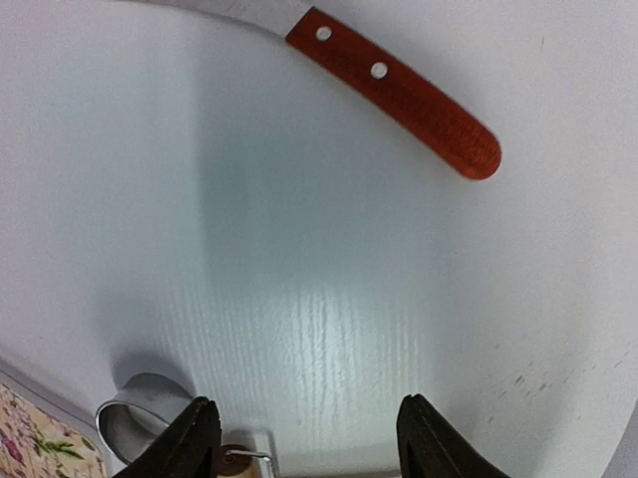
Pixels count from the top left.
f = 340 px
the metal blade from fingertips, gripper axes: left 1.9cm / up 12.3cm / forward 12.5cm
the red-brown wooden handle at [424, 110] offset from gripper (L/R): right 4.8cm
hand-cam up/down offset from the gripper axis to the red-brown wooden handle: up 7.7cm
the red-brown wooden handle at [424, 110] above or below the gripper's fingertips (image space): above
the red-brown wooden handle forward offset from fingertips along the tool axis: 9.1cm
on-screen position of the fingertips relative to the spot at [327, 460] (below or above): above
